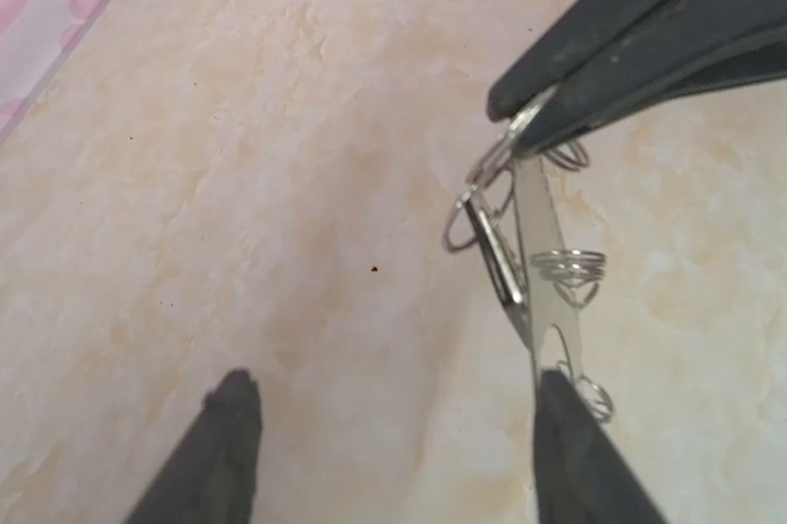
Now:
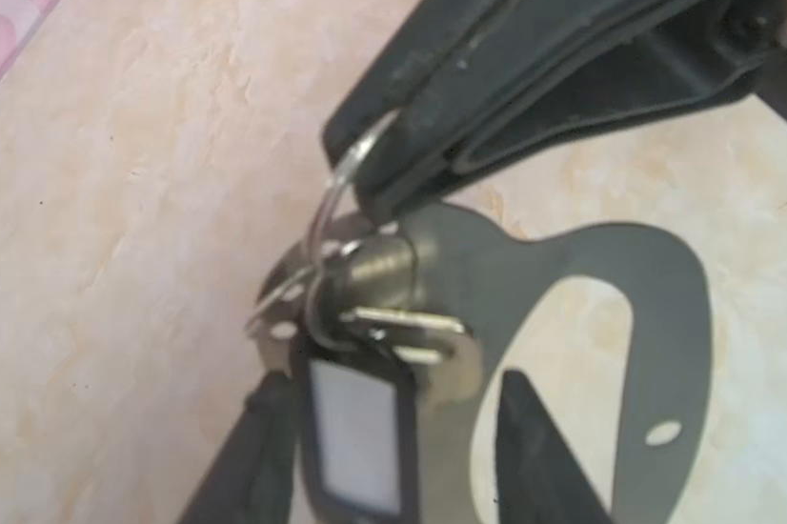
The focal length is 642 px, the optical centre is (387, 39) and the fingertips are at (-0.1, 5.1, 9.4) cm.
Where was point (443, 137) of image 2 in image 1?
[590, 111]
